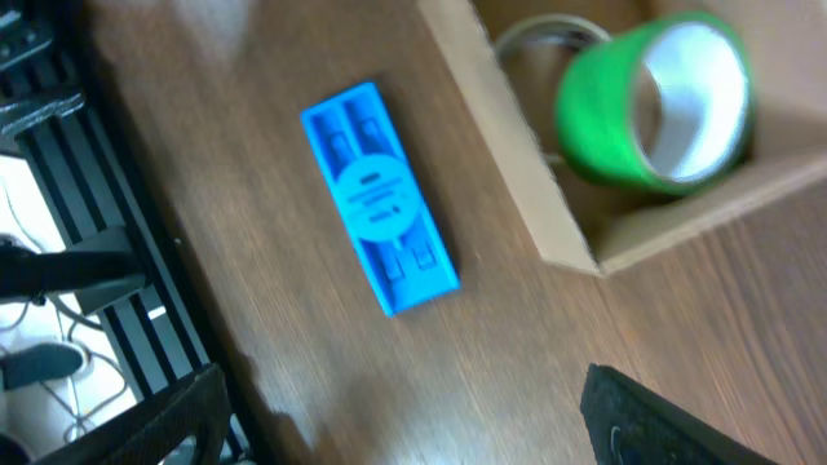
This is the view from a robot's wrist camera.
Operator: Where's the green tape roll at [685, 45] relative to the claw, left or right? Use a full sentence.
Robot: In the photo, the green tape roll at [685, 45] is found to the right of the gripper.
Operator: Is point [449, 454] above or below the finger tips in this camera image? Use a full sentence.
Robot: In the camera image, point [449, 454] is below the finger tips.
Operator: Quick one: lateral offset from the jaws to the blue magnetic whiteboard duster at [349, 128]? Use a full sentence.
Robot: In the left-right direction, the blue magnetic whiteboard duster at [349, 128] is displaced from the claw by 4.1 cm left.
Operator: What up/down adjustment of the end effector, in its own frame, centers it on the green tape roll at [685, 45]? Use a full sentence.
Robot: In the gripper's frame, the green tape roll at [685, 45] sits relative to its pointing line, up or down, at 6.9 cm up.
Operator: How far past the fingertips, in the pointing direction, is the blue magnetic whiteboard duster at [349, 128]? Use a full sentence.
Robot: The forward distance from the fingertips along the gripper's axis to the blue magnetic whiteboard duster at [349, 128] is 20.7 cm.
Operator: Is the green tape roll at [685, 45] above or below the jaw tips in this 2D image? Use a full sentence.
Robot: In the 2D image, the green tape roll at [685, 45] is above the jaw tips.
